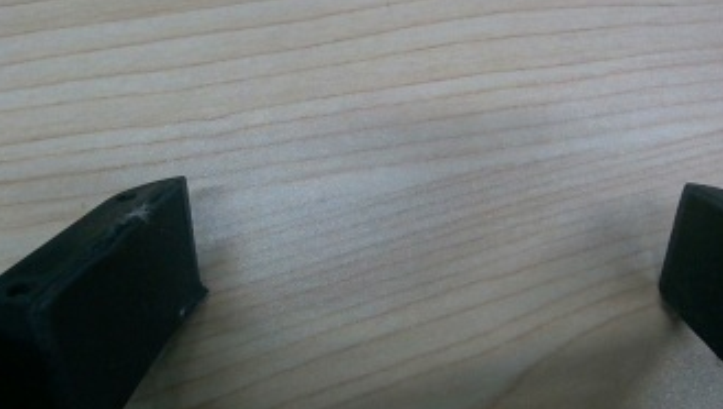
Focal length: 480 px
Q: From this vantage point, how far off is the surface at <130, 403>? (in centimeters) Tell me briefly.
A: It's about 9.5 centimetres away.
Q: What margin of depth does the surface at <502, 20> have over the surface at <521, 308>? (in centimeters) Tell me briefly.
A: Around 2.6 centimetres deeper.
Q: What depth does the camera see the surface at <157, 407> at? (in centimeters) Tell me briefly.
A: 9.5 centimetres.
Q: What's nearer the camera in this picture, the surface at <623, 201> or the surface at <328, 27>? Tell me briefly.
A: The surface at <623, 201>, by the look of it.
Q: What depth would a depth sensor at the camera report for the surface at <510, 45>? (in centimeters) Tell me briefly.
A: Roughly 12.1 centimetres.
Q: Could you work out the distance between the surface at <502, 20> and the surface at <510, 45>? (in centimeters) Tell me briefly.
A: About 0.8 centimetres.
